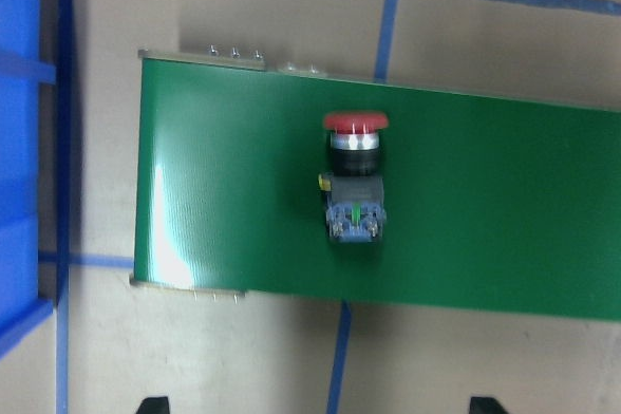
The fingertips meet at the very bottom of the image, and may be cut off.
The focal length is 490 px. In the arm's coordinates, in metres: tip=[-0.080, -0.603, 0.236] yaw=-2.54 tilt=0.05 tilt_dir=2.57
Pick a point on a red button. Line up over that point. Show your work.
Red button: at (356, 182)
Where the gripper would land: (300, 271)
Offset right in the image ≈ 0.037 m
Offset up in the image ≈ 0.062 m
Image right, in the arm's axes = (cos(yaw), sin(yaw)) = (cos(-2.54), sin(-2.54)) = (-0.824, -0.566)
Image up, in the arm's axes = (-sin(yaw), cos(yaw)) = (0.566, -0.824)
Move = offset right × image right + offset up × image up = 0.037 × (-0.824, -0.566) + 0.062 × (0.566, -0.824) = (0.005, -0.072) m
Target = tip + move = (-0.080, -0.603) + (0.005, -0.072) = (-0.075, -0.675) m
Length of the move = √(0.005² + (-0.072)²) = 0.072 m
Lined up before moving (within 0.02 m)? 0.072 ≥ 0.02, so no
